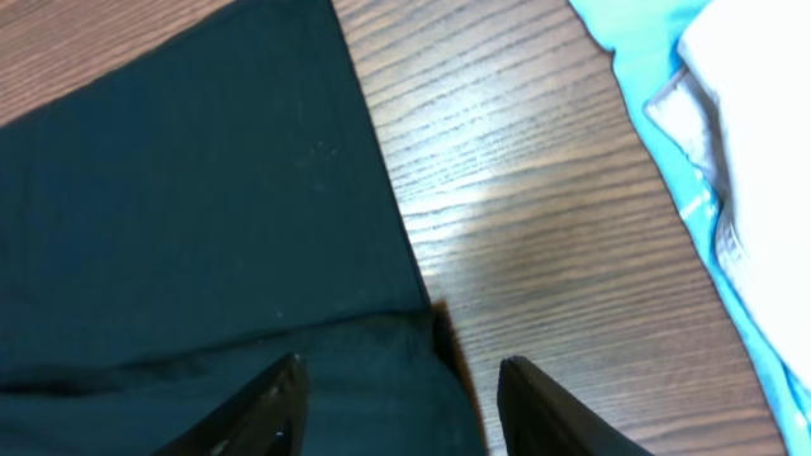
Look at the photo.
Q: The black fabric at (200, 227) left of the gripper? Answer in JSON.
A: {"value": true}
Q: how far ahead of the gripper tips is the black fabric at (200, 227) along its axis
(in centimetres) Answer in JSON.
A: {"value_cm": 18.1}
